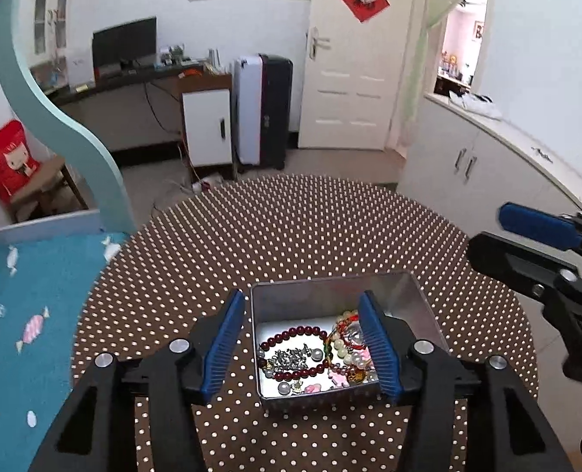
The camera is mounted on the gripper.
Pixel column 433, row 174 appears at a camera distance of 111.1 centimetres.
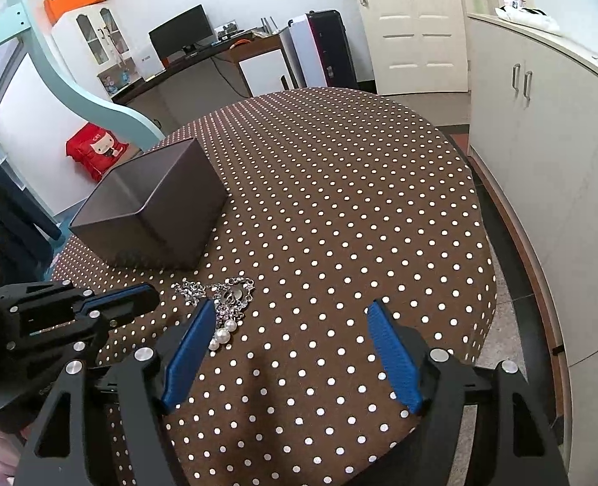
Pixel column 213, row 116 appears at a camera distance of 43.6 centimetres.
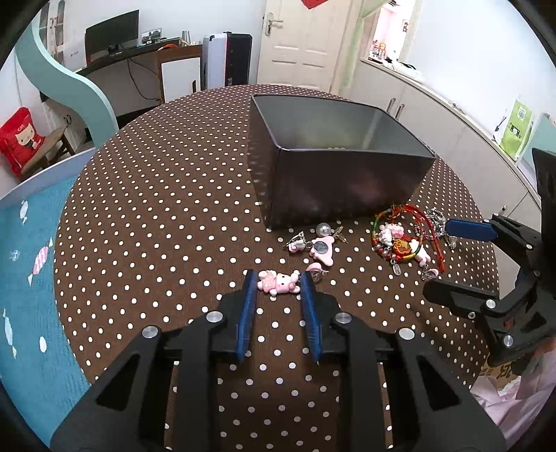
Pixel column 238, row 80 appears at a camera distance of 136.6 centimetres.
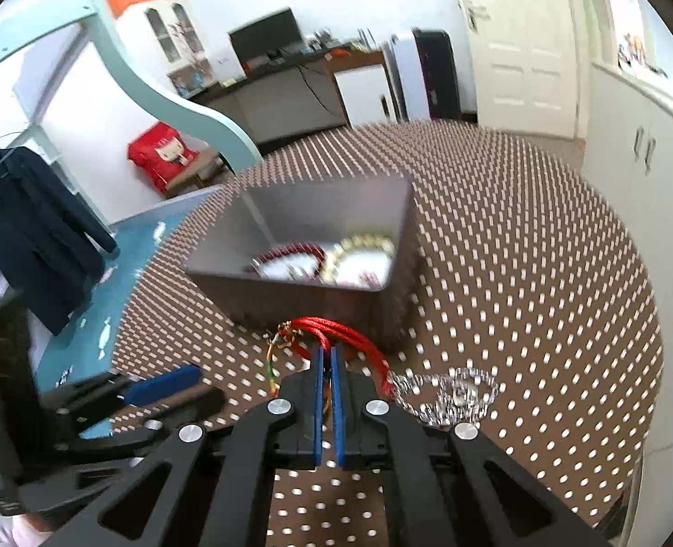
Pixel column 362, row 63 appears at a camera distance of 114.8 centimetres.
